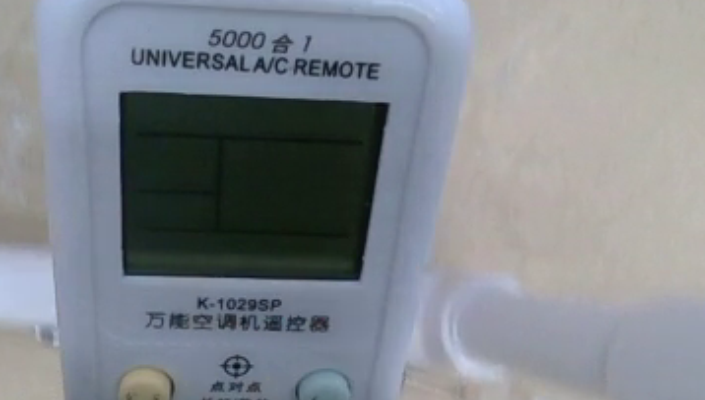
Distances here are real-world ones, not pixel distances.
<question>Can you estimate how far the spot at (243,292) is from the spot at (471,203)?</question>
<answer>The straight-line distance between the spot at (471,203) and the spot at (243,292) is 22.5 cm.</answer>
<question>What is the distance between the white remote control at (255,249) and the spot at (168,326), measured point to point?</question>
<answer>The white remote control at (255,249) and the spot at (168,326) are 1.6 cm apart.</answer>
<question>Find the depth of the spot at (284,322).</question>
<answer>As far as I can tell, the spot at (284,322) is 11.1 cm from the camera.</answer>
